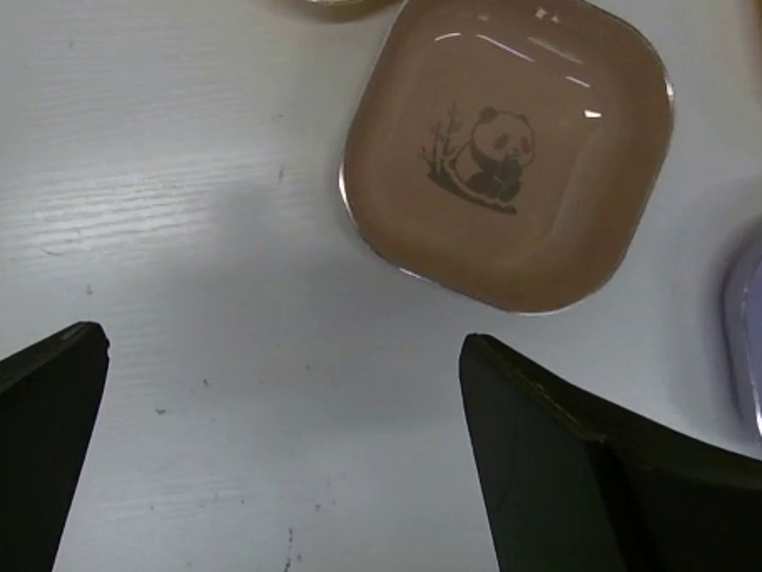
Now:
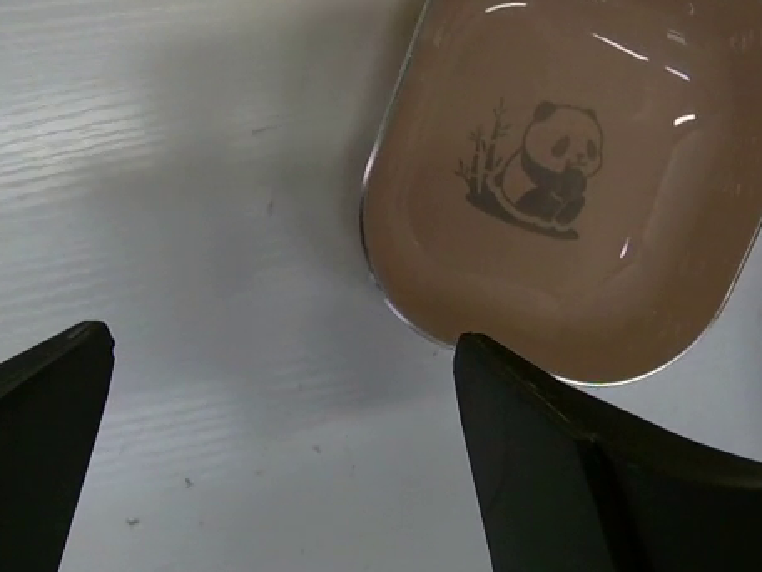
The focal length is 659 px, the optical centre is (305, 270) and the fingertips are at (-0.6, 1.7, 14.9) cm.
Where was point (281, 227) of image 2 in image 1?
[291, 191]
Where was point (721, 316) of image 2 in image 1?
[624, 265]
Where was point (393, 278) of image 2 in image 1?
[374, 230]
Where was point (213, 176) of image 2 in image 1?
[243, 148]
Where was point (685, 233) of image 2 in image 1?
[595, 205]
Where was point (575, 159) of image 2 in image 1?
[512, 152]
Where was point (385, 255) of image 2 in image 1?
[367, 212]
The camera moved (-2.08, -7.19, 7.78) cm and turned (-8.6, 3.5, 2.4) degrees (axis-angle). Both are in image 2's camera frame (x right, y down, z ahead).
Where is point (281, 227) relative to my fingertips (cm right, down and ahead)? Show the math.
Same point in image 1: (291, 191)
Lens distortion: small
Corrected for the turn = (291, 191) rotated by (8.6, -3.5, -2.4) degrees = (244, 89)
Shift in y = 89 - 227 = -138 px
Pixels from centre = 89 - 270 = -181 px
Depth = (focal length * move down - pixels from centre * move ahead) / shift = (659 * (-7.19) - (-181) * 7.78) / (-138) = (-4738.21 - (-1408.18)) / (-138) = -3330.03 / (-138) = 24.1 cm
Right of the camera = (x - centre x) * depth / focal length = (281 - 305) * 24.1 / 659 = -0.9 cm
Down from the camera = (y - centre y) * depth / focal length = (227 - 270) * 24.1 / 659 = -1.6 cm
From the fingertips = (right, down, depth) - fingertips = (-0.9, -1.6, 24.1) - (-0.6, 1.7, 14.9) = (-0.3, -3.3, 9.2) cm
Between the fingers? no
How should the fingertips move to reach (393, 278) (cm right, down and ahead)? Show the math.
Same point in image 1: (374, 230)
Lens distortion: small
Corrected for the turn = (374, 230) rotated by (8.6, -3.5, -2.4) degrees = (331, 127)
Shift in y = 127 - 278 = -151 px
Pixels from centre = 127 - 270 = -143 px
Depth = (focal length * move down - pixels from centre * move ahead) / shift = (659 * (-7.19) - (-143) * 7.78) / (-151) = (-4738.21 - (-1112.54)) / (-151) = -3625.67 / (-151) = 24.0 cm
Right of the camera = (x - centre x) * depth / focal length = (393 - 305) * 24.0 / 659 = 3.2 cm
Down from the camera = (y - centre y) * depth / focal length = (278 - 270) * 24.0 / 659 = 0.3 cm
From the fingertips = (right, down, depth) - fingertips = (3.2, 0.3, 24.0) - (-0.6, 1.7, 14.9) = (3.8, -1.4, 9.1) cm
Between the fingers? no
